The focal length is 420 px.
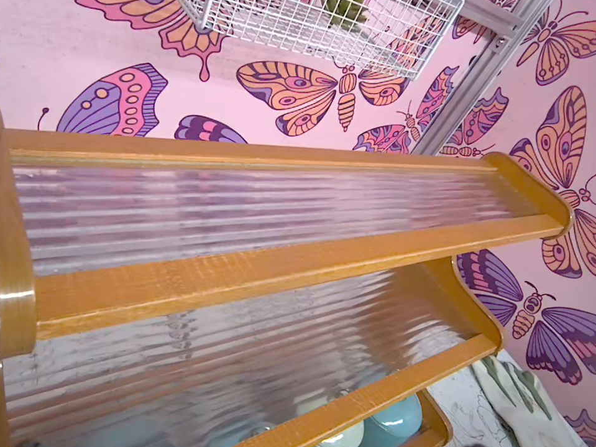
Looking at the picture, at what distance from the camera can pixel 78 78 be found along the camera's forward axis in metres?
0.450

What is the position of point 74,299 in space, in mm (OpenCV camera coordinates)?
(-77, 24, 135)

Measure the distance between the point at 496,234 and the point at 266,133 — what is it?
0.413 meters

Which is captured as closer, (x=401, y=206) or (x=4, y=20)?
(x=401, y=206)

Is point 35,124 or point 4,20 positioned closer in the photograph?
point 4,20

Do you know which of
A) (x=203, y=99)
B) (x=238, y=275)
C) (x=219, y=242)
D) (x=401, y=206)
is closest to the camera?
(x=238, y=275)

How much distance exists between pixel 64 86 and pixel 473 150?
2.458ft

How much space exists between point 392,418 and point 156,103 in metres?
0.440

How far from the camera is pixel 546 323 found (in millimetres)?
801

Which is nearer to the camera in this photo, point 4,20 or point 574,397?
point 4,20

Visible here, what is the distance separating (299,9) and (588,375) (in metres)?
0.728

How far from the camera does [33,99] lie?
435mm

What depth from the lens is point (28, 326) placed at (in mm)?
118

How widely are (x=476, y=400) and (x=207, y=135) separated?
0.549 metres

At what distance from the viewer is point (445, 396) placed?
2.054 feet

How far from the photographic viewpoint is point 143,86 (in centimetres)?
50.1

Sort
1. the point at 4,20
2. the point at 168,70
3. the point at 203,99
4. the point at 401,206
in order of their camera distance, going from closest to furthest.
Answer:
the point at 401,206, the point at 4,20, the point at 168,70, the point at 203,99

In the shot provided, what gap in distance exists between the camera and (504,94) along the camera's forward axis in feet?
2.728

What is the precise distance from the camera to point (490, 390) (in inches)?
26.74

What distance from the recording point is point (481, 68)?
2.728ft

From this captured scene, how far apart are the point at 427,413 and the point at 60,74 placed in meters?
0.583

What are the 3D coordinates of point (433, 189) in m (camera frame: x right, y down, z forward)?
(0.114, -0.028, 0.375)

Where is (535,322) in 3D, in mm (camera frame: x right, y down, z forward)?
(429, 171, 814)
